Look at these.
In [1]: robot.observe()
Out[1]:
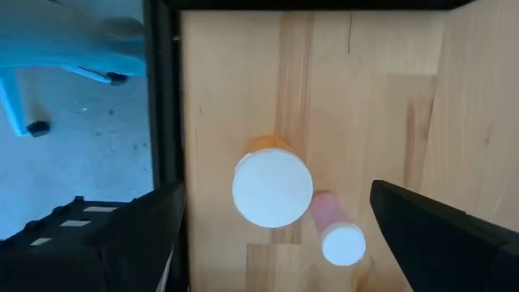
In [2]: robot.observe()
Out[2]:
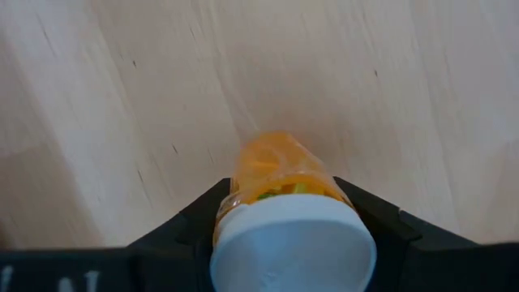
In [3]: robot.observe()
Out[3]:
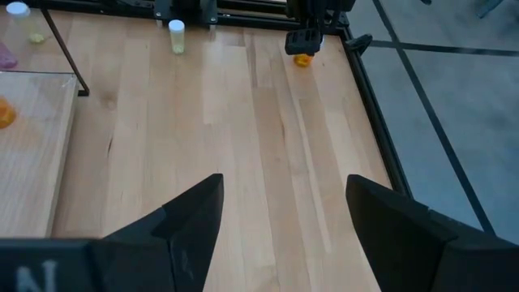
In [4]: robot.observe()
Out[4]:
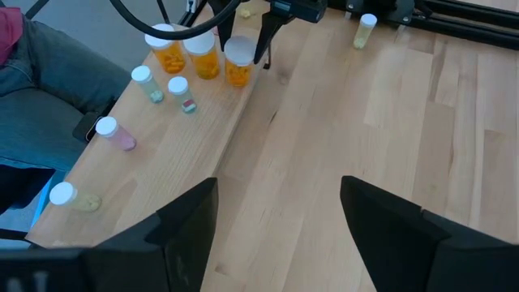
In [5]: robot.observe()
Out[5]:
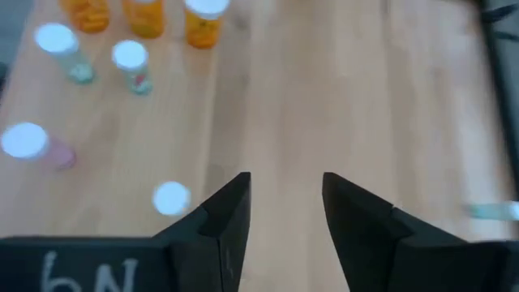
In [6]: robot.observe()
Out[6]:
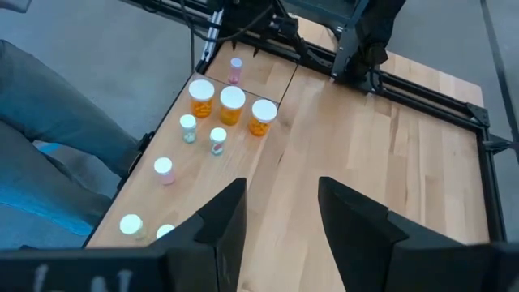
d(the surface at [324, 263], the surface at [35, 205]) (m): 0.766
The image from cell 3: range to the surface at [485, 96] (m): 2.166
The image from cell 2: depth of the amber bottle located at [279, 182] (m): 0.073
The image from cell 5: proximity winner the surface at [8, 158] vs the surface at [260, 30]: surface at [8, 158]
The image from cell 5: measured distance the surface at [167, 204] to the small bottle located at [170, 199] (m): 0.005
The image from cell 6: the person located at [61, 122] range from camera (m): 0.721
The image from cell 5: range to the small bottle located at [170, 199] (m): 0.206
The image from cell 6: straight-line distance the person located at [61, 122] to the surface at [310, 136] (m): 0.681
